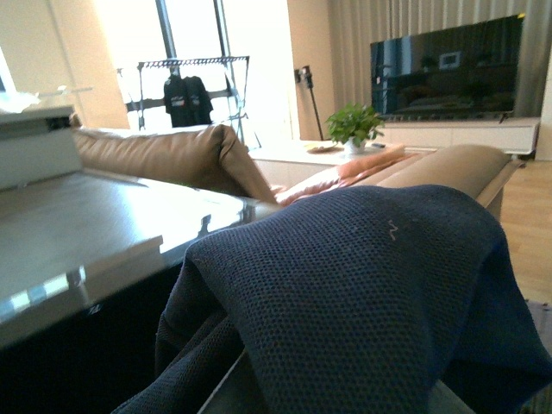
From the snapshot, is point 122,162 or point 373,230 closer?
point 373,230

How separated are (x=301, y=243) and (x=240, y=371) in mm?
27

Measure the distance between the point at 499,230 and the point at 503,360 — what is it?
4.1 cm

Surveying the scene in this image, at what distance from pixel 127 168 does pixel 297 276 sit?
75.3cm

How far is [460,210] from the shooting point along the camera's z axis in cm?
9.5

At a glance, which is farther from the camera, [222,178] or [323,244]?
[222,178]

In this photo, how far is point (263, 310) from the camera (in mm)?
63

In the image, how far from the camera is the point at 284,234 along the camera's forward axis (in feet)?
0.245

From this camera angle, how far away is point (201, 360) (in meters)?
0.084

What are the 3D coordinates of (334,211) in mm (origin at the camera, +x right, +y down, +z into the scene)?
(13, 0, 77)

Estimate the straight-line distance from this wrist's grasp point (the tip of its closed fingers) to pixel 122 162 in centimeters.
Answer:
74.9

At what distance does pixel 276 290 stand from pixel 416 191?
60 mm

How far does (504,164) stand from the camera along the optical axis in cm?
95.4

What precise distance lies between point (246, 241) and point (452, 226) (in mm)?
51

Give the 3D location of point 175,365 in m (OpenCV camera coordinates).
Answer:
(-0.025, 0.039, 0.087)

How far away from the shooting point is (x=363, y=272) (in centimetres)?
6.3

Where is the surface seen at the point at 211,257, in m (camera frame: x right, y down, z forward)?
(-0.015, 0.010, 0.079)

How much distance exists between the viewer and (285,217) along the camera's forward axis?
8.1 centimetres

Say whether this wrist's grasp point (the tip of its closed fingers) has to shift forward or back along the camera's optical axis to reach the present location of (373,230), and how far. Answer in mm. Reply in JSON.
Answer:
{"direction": "back", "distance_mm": 31}

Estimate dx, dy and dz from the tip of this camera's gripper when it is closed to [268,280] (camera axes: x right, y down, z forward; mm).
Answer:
(-12, -5, -36)

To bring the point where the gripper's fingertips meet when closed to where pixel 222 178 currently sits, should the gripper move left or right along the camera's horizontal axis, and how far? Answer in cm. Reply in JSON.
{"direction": "left", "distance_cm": 10.5}

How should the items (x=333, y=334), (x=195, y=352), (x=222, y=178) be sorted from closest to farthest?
(x=333, y=334) < (x=195, y=352) < (x=222, y=178)

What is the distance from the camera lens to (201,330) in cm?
9.3

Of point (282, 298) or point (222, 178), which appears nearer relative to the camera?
point (282, 298)

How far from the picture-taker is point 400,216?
0.078 meters

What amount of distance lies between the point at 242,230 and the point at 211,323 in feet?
0.096

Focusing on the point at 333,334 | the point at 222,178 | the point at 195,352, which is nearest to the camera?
the point at 333,334
